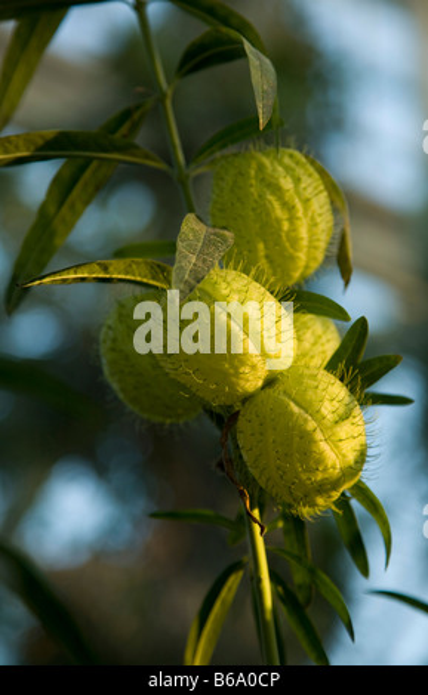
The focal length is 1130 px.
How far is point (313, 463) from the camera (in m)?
0.408
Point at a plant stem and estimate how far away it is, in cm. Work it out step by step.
Position in the image: (262, 592)
Endpoints: (253, 507), (271, 664)
Apparent span = sqrt((271 - 253)^2 + (664 - 507)^2) = 158 px
Physical span ≈ 6.0 cm
Depth = focal length * physical span / apparent span = 1130 * 6.0 / 158 = 42.9 cm
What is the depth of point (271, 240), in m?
0.461
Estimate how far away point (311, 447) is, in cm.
40.7
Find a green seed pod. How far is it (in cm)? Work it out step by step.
Position in the image: (304, 439)
Endpoints: (295, 367), (311, 515)
Apparent span = sqrt((311 - 295)^2 + (515 - 367)^2) = 149 px
Physical span ≈ 5.4 cm
Depth = focal length * physical span / apparent span = 1130 * 5.4 / 149 = 41.0 cm
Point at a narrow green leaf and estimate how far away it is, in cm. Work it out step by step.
Position in the image: (67, 204)
Endpoints: (6, 308), (151, 99)
Apparent span = sqrt((151 - 6)^2 + (308 - 99)^2) = 254 px
Physical span ≈ 11.6 cm
Depth = focal length * physical span / apparent span = 1130 * 11.6 / 254 = 51.6 cm
